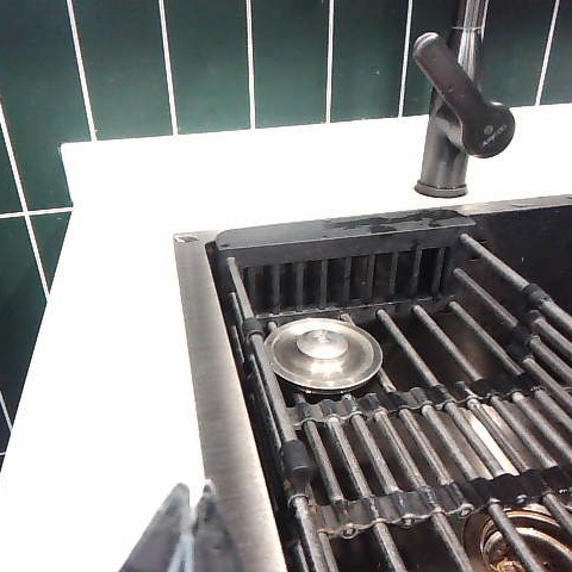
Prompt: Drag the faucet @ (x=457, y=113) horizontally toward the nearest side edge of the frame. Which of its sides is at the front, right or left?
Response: Right

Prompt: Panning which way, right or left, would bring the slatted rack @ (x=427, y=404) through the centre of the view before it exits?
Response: Right

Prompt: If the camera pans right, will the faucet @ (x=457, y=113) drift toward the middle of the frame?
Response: Yes

